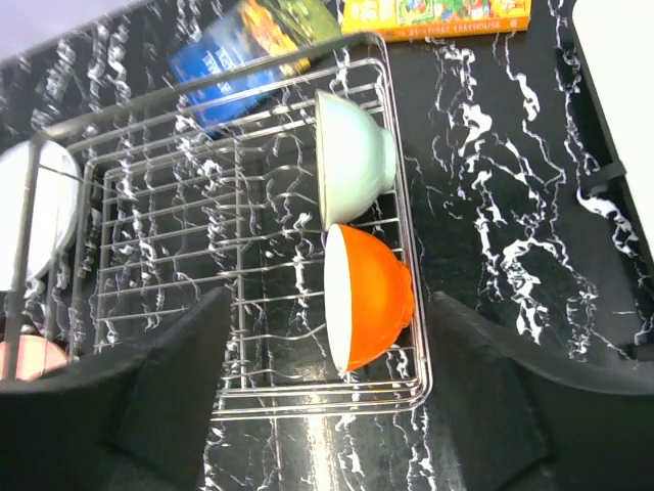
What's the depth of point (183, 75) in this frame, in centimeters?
53.3 cm, roughly.

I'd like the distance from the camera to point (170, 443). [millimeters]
Close to 93 mm.

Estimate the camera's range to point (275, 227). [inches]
Around 17.7 in.

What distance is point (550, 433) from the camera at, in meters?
Depth: 0.064 m.

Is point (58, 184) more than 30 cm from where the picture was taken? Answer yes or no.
Yes.

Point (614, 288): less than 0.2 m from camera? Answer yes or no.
No.

